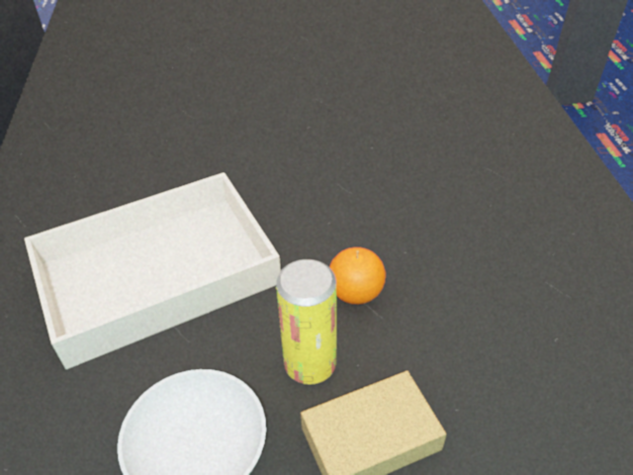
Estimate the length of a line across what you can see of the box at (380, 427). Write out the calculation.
True size ~ 11.4 cm
Endpoints: (313, 454), (430, 409)
Size in pixels = sqrt((430 - 313)**2 + (454 - 409)**2) = 125 px
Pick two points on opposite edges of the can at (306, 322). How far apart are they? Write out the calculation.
True size ~ 5.1 cm
Endpoints: (280, 322), (335, 322)
Size in pixels = 335 - 280 = 55 px
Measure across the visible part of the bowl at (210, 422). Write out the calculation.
True size ~ 12.6 cm
Endpoints: (124, 422), (264, 422)
Size in pixels = 264 - 124 = 140 px
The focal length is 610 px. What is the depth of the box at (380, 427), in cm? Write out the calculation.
Distance = focal length * true size / size in pixels = 610 * 11.4 / 125 = 55.6 cm
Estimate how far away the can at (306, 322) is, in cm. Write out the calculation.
Distance = focal length * true size / size in pixels = 610 * 5.1 / 55 = 56.6 cm
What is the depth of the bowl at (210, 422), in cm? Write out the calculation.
Distance = focal length * true size / size in pixels = 610 * 12.6 / 140 = 54.9 cm
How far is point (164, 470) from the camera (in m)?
0.552
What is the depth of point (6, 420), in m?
0.595
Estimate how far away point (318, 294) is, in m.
0.526
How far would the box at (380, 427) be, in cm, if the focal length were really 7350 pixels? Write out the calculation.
Distance = focal length * true size / size in pixels = 7350 * 11.4 / 125 = 670.3 cm
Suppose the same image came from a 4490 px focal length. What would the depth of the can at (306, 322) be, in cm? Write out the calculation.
Distance = focal length * true size / size in pixels = 4490 * 5.1 / 55 = 416.3 cm
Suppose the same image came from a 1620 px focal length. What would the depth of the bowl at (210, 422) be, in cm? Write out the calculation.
Distance = focal length * true size / size in pixels = 1620 * 12.6 / 140 = 145.8 cm
